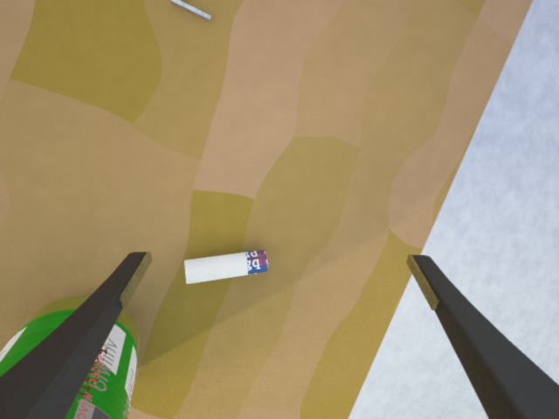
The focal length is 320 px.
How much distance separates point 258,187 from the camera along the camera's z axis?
203 millimetres

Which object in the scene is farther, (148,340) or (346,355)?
(346,355)

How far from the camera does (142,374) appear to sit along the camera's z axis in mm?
208

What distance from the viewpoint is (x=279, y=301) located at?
22.7cm

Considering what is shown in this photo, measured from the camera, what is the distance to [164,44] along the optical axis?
0.556 ft

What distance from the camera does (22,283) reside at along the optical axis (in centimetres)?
17.5

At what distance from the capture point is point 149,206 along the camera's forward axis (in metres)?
0.186

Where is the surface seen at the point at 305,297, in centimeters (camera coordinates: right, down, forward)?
(1.9, 6.4, 23.2)

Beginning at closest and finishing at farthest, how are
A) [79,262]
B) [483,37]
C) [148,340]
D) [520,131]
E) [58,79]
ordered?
1. [58,79]
2. [79,262]
3. [148,340]
4. [483,37]
5. [520,131]

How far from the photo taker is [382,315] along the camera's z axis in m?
0.259

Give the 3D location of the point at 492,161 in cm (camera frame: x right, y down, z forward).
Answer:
(77.7, -17.7, 117.2)

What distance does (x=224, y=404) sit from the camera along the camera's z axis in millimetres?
232

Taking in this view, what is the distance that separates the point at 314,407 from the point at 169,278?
6.43 inches

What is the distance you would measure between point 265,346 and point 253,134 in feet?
0.490

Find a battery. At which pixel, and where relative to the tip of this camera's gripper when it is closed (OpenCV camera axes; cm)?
[225, 266], offset (-3.2, 1.6, 7.0)

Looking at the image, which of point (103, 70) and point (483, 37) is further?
point (483, 37)

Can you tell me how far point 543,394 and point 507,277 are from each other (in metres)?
1.571

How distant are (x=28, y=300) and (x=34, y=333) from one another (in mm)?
35
